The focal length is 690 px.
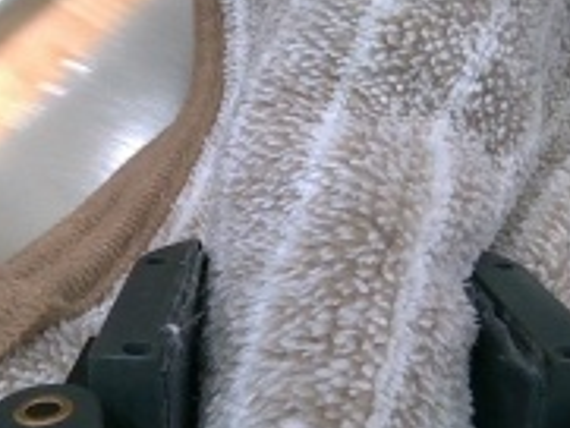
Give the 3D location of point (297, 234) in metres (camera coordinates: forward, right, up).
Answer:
(0.087, 0.001, -0.003)

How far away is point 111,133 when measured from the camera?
0.151 meters

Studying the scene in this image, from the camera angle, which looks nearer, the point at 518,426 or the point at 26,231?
the point at 518,426

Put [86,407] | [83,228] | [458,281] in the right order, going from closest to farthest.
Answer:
[86,407]
[458,281]
[83,228]

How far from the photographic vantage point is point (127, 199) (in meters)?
0.126

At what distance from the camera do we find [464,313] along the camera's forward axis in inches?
3.44

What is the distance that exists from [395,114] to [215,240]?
0.031 m

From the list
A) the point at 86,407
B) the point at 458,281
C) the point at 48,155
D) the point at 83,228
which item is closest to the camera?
the point at 86,407

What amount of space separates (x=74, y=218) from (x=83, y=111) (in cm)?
3.9

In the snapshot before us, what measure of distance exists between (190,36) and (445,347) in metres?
0.116

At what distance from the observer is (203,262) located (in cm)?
9.5

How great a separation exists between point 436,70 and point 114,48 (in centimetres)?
9.3

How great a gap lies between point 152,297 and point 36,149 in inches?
2.96

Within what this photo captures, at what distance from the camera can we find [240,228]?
9.3 cm

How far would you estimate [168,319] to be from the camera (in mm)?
80

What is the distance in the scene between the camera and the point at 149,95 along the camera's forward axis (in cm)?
15.9

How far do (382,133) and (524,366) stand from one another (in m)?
0.037

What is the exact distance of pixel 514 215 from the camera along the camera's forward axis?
114 mm

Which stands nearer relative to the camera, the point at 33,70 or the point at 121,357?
the point at 121,357

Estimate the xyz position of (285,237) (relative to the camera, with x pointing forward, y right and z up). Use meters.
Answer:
(0.088, 0.000, -0.003)

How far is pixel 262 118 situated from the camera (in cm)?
10.1

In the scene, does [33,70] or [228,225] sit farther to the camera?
[33,70]

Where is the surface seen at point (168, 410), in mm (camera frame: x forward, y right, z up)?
(73, -13, -22)
